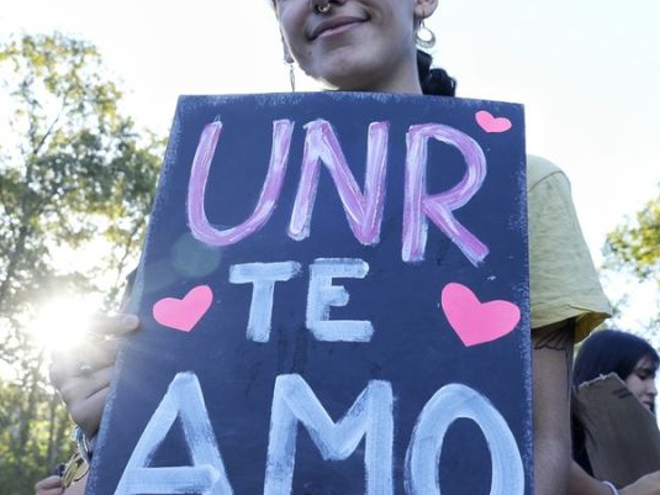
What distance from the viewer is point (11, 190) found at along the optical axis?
955 inches

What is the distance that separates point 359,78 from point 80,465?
44.9 inches

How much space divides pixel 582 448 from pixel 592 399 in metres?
0.27

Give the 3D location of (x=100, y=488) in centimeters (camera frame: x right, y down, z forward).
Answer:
(-30, 31, 147)

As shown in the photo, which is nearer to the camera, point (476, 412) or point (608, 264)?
point (476, 412)

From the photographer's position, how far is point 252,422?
4.87ft

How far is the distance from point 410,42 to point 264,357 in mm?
785

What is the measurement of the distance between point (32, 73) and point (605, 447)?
22574 mm

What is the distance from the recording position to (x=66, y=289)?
79.0ft

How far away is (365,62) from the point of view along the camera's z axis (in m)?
1.98

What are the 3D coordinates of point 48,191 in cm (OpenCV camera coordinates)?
(-603, -119, 2438)

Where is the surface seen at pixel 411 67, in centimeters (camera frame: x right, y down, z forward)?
(15, -33, 209)

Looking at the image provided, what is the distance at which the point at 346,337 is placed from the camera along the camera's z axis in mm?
1536

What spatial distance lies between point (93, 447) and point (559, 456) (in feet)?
2.20

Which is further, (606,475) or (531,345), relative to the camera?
(606,475)

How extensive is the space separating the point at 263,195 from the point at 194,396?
336mm

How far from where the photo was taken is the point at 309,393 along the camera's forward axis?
1.50m

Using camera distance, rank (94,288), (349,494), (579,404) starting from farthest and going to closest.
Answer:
(94,288) → (579,404) → (349,494)

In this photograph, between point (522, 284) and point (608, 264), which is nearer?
point (522, 284)

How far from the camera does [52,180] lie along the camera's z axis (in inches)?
959

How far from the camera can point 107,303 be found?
21929 mm

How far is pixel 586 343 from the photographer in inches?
178

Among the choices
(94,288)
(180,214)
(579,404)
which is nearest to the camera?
(180,214)
